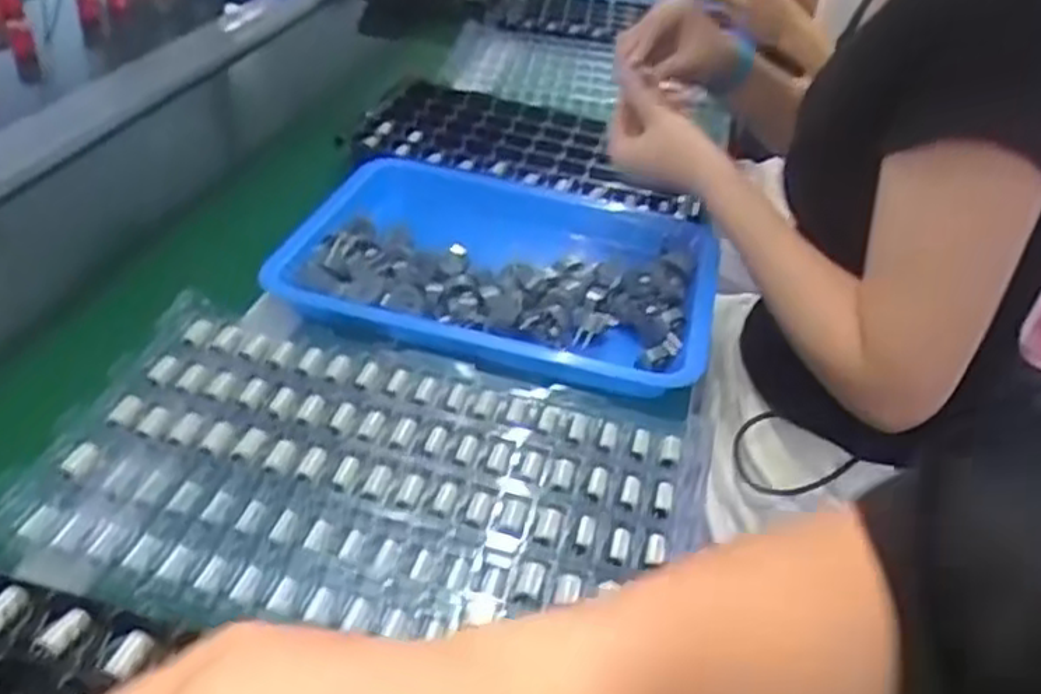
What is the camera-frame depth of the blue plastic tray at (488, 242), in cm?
72.6
